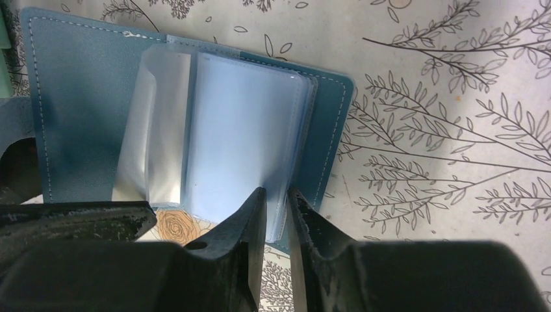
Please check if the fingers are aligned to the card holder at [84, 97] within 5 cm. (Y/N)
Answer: N
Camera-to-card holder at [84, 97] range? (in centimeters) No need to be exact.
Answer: 14
